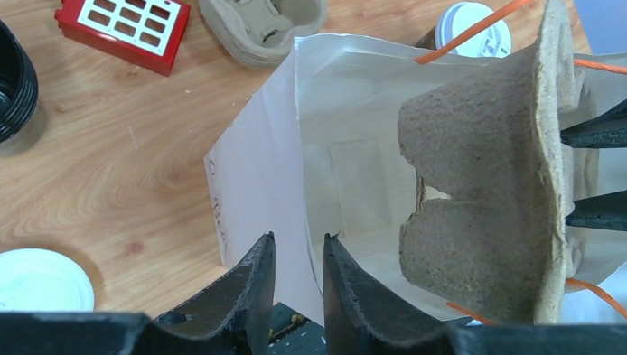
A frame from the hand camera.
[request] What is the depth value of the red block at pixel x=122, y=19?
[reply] About 0.347 meters.
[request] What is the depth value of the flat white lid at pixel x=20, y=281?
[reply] About 0.293 meters.
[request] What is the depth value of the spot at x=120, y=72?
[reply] About 0.371 meters.
